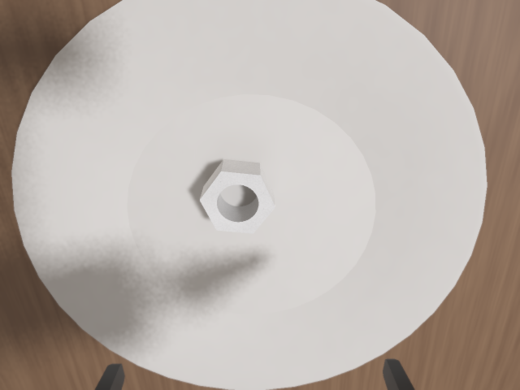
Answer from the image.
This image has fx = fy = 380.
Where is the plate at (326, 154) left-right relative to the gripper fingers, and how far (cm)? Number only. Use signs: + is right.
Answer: 3.7
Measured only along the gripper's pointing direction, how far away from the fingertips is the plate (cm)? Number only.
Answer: 8.9
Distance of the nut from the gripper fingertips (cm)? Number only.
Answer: 8.1
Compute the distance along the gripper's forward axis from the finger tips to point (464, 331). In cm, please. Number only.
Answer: 9.0
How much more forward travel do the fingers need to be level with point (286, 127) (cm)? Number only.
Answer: 8.9
